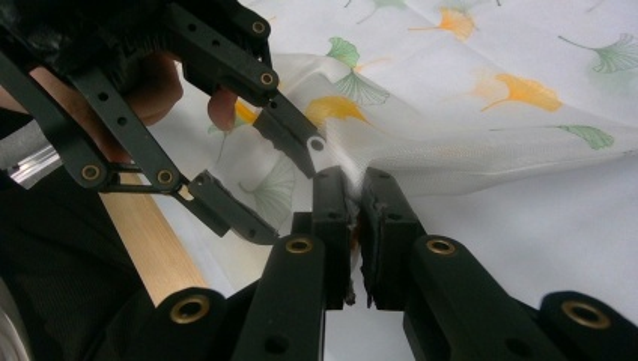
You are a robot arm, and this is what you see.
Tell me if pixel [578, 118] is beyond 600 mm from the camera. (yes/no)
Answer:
No.
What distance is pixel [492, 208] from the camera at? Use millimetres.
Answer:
217 mm.
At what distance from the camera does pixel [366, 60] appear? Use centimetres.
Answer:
30.6 cm.
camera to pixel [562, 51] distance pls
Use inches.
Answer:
10.8 in.
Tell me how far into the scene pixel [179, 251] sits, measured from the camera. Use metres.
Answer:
0.260 m.
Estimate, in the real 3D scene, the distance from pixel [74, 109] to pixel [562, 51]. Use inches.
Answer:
13.6 in.
